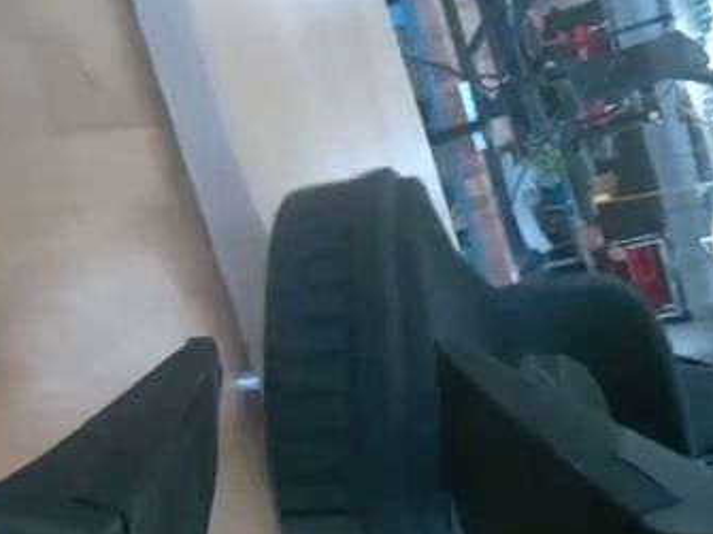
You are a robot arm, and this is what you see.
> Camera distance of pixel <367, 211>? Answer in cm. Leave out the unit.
11.0
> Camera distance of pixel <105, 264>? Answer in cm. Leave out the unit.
29.1
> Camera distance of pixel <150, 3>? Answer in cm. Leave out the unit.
14.1
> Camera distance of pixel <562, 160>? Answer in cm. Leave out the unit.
218.6
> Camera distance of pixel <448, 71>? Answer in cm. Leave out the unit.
158.6
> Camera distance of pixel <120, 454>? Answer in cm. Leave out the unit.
6.2
